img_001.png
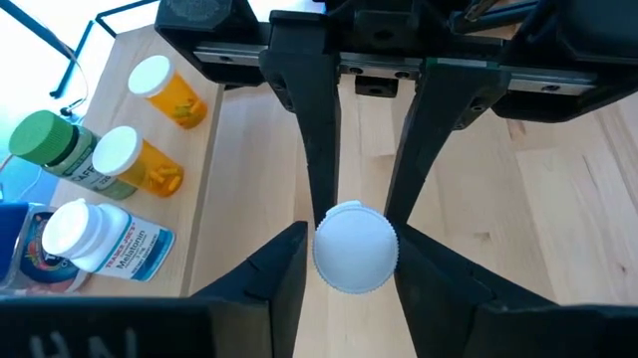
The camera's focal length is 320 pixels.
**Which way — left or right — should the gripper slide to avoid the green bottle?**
right

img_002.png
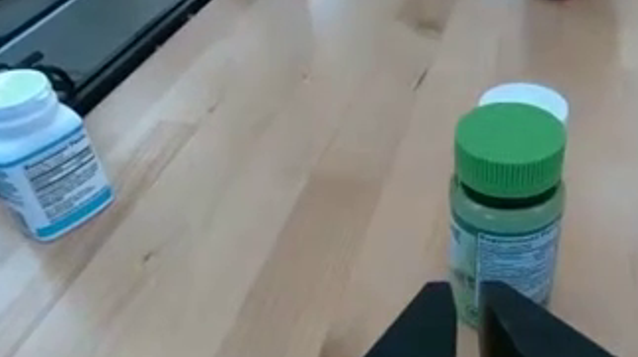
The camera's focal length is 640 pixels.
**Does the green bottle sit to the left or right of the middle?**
right

